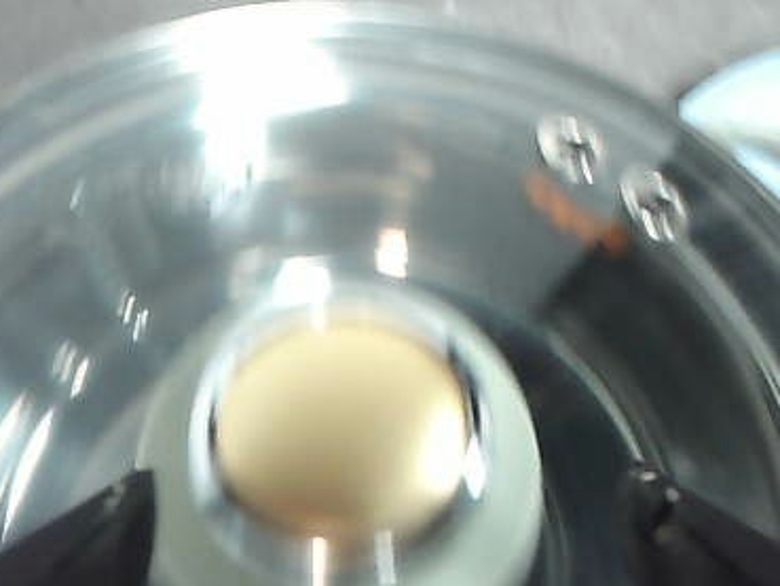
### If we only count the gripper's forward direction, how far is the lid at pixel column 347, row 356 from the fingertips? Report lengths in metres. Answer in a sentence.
The approach depth from the fingertips to the lid at pixel column 347, row 356 is about 0.020 metres.

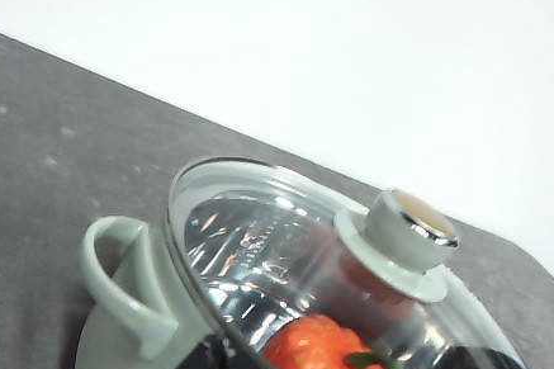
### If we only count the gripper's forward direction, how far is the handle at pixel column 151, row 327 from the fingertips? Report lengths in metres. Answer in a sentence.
The approach depth from the fingertips to the handle at pixel column 151, row 327 is about 0.097 metres.

